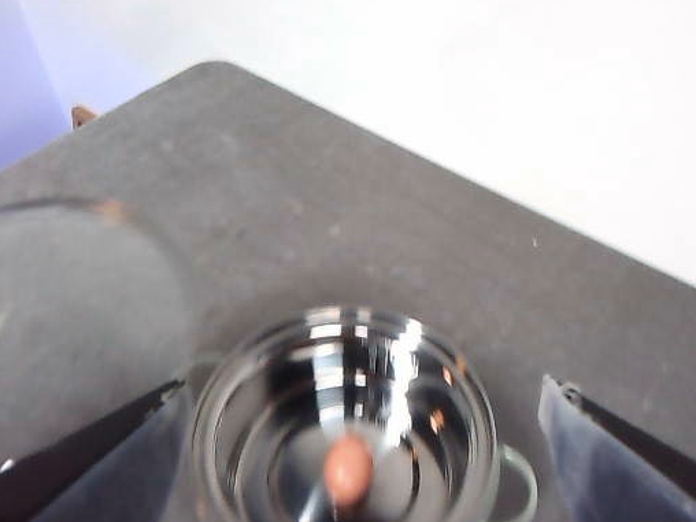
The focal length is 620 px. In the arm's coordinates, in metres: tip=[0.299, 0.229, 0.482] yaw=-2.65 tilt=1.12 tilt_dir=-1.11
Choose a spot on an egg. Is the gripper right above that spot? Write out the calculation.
Egg: pixel (350, 469)
Going straight down, the gripper lands: below the image
Error right in the image ≈ 0.002 m
Error up in the image ≈ 0.153 m
Image right, in the arm's axes = (cos(yaw), sin(yaw)) = (cos(-2.65), sin(-2.65)) = (-0.882, -0.472)
Image up, in the arm's axes = (-sin(yaw), cos(yaw)) = (0.472, -0.882)
Move = error right × image right + error up × image up = 0.002 × (-0.882, -0.472) + 0.153 × (0.472, -0.882) = (0.070, -0.136) m
New position = tip + move = (0.299, 0.229) + (0.070, -0.136) = (0.369, 0.093) m
Length of the move = √(0.070² + (-0.136)²) = 0.153 m
Lined up (within 0.02 m)? 0.153 ≥ 0.02, so no
